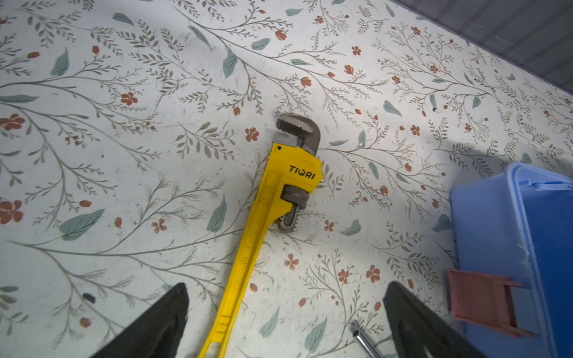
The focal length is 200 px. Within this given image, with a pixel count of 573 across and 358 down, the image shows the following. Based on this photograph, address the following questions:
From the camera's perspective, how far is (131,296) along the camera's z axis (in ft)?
0.54

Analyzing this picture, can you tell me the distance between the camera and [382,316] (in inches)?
8.29

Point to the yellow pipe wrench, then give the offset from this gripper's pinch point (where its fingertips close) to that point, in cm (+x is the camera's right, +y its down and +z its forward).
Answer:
(272, 198), offset (-1.3, -3.3, 10.2)

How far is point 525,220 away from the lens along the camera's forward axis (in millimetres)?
193

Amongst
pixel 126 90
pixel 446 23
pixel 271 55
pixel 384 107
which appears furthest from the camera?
pixel 446 23

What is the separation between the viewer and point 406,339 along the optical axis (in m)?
0.08

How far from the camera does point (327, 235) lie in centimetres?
21.9

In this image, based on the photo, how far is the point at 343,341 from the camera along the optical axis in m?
0.20

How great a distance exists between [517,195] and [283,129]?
0.25 metres

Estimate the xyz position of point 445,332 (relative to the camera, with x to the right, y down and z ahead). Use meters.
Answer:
(0.051, 0.046, 0.065)

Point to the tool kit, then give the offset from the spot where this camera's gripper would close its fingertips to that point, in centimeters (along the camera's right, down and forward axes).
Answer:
(489,223), offset (22.3, -0.5, 12.6)

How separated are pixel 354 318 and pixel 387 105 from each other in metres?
0.26

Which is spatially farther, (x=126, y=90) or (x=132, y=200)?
(x=126, y=90)

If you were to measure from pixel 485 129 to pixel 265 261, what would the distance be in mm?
401

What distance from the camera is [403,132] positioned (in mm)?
285

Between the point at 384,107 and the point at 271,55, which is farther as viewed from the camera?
the point at 384,107

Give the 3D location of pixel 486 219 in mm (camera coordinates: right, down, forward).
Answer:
(223, 42, 224)

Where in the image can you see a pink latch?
[477, 297]

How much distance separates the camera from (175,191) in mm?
195

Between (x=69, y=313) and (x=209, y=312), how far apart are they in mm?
102
